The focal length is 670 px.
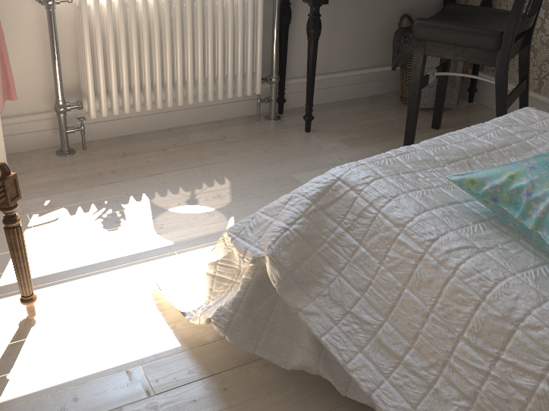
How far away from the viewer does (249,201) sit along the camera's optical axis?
246 centimetres

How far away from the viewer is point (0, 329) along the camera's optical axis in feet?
5.85

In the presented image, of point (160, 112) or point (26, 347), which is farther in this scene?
point (160, 112)

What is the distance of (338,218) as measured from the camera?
1527 mm

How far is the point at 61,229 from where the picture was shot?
224 centimetres

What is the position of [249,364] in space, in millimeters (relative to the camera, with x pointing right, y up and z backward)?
(-64, -396, -1701)

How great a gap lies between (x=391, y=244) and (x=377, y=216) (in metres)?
0.08

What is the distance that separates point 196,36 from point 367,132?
2.95ft

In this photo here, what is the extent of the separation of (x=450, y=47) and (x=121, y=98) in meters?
1.35

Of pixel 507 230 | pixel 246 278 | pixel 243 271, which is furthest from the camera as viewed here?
pixel 243 271

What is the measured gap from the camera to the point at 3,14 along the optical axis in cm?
251

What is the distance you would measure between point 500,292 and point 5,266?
4.86 feet

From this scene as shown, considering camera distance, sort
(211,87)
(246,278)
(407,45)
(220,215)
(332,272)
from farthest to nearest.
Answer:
1. (407,45)
2. (211,87)
3. (220,215)
4. (246,278)
5. (332,272)

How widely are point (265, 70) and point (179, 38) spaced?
1.90 ft

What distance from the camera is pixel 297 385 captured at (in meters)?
1.64

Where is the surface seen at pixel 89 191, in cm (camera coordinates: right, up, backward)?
(-69, 5, -249)

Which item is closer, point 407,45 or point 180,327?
point 180,327

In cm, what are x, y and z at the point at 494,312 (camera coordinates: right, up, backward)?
(38, -18, -117)

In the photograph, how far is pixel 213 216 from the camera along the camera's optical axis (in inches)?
92.5

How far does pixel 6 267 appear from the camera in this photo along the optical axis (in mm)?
2033

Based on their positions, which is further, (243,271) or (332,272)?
(243,271)

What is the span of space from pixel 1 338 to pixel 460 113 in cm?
245

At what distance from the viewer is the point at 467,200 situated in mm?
1427
